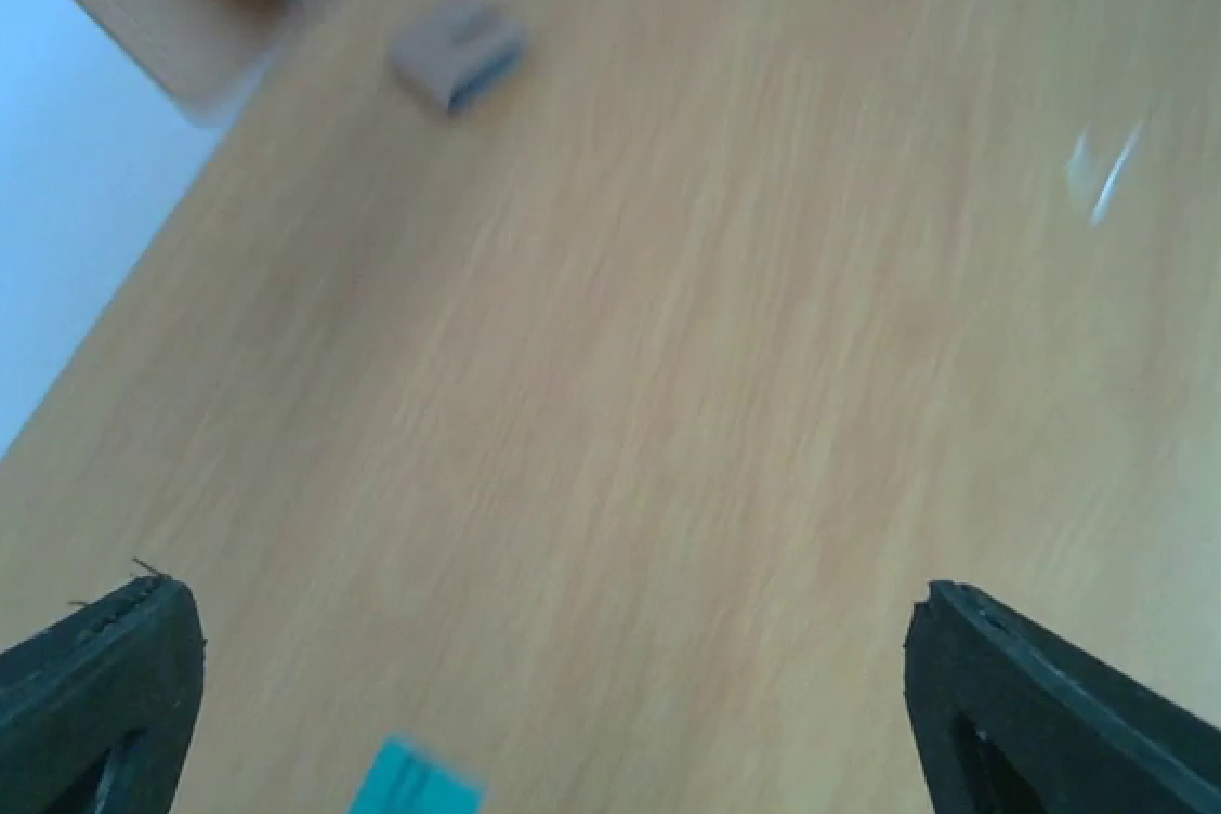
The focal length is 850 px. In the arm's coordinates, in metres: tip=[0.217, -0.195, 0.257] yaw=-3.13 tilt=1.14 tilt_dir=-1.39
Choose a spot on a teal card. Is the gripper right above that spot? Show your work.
Teal card: pixel (412, 810)
Spot straight below the gripper: below the image
Error right in the image ~ -0.151 m
Error up in the image ~ 0.021 m
Image right, in the arm's axes = (cos(yaw), sin(yaw)) = (cos(-3.13), sin(-3.13)) = (-1.000, -0.012)
Image up, in the arm's axes = (-sin(yaw), cos(yaw)) = (0.012, -1.000)
Move = error right * image right + error up * image up = -0.151 * (-1.000, -0.012) + 0.021 * (0.012, -1.000) = (0.151, -0.019) m
Target = tip + move = (0.217, -0.195) + (0.151, -0.019) = (0.368, -0.214) m
Distance to move = sqrt(0.151**2 + (-0.019)**2) = 0.152 m
Lined up (within 0.02 m)? 0.152 >= 0.02, so no
